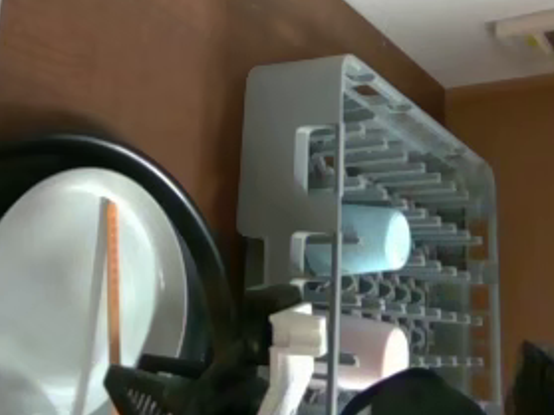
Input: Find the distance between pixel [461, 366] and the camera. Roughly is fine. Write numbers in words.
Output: eighty-nine centimetres
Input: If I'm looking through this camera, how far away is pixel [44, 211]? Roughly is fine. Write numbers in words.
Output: forty-one centimetres
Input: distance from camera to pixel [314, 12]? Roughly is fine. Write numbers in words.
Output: seventy-six centimetres
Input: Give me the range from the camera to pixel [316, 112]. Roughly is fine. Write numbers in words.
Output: fifty-nine centimetres
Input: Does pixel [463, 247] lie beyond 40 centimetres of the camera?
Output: yes
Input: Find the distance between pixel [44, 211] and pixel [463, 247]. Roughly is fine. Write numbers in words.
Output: sixty-six centimetres
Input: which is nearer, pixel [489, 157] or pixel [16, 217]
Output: pixel [16, 217]
